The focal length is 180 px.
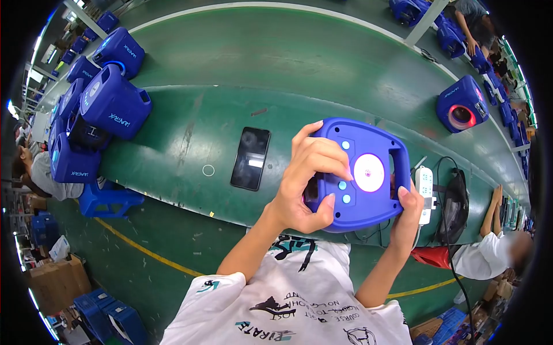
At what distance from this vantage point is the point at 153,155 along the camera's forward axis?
1.623 ft

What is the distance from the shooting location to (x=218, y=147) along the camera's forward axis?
48.1cm

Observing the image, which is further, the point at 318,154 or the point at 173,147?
the point at 173,147

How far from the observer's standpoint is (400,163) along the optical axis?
232mm

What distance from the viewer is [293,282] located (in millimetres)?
352

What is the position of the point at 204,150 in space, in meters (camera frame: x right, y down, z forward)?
(-0.198, -0.074, 0.481)

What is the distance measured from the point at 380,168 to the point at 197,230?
51.60 inches

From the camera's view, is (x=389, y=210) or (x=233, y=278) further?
(x=233, y=278)

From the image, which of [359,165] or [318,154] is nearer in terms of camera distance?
[318,154]

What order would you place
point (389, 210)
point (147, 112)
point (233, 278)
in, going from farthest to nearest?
point (147, 112) → point (233, 278) → point (389, 210)

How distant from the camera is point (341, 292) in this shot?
0.318 meters

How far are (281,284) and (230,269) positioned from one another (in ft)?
0.389

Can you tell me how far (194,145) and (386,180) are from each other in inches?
19.24

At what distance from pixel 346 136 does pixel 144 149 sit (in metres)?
0.623

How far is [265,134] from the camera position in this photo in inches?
18.20

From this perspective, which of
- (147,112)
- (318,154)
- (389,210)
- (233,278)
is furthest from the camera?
(147,112)

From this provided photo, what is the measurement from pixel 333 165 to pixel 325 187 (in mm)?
40

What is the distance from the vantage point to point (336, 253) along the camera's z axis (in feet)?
1.700

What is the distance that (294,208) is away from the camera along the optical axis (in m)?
0.214

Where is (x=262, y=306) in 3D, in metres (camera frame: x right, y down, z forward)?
(-0.018, 0.235, 0.253)

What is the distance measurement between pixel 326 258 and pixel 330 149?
0.420 metres

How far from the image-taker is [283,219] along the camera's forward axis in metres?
0.242

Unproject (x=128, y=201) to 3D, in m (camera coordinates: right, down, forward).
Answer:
(-1.215, 0.216, 1.112)
